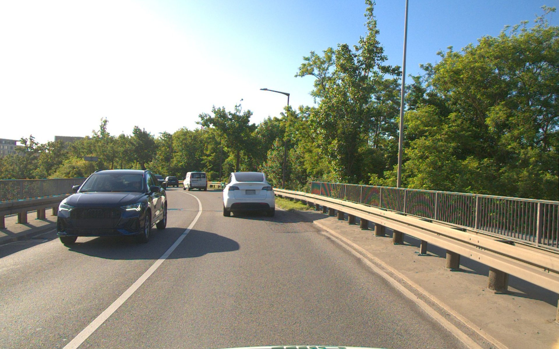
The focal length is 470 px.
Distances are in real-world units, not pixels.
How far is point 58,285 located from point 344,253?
4.96 meters

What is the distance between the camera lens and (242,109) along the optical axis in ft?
156

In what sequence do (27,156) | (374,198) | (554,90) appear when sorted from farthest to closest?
(27,156) > (374,198) > (554,90)

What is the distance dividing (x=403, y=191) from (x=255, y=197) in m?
5.40

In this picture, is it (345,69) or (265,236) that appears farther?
(345,69)

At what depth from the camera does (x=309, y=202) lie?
20.3m

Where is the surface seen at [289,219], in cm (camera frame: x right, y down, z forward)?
(20, 157, 1622)

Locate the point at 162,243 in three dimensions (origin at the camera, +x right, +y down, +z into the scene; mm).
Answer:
(-2648, 1502, 10240)

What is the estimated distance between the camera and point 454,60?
62.5 ft

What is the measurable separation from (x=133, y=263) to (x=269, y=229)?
5527mm

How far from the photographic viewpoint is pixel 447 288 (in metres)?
5.89

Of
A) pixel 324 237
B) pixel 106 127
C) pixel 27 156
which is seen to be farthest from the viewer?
pixel 106 127

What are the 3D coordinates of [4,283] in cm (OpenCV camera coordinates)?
(-387, 147, 651)

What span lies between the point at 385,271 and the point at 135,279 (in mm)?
3764

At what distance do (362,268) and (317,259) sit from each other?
1.07m

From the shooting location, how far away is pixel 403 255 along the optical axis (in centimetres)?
831

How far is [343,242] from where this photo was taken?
34.1 ft

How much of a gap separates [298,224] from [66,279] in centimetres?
856

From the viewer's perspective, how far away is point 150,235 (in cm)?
1104

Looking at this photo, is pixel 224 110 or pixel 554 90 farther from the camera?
pixel 224 110

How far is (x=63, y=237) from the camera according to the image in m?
11.5

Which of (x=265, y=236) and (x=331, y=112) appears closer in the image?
(x=265, y=236)

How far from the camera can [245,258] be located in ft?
27.6
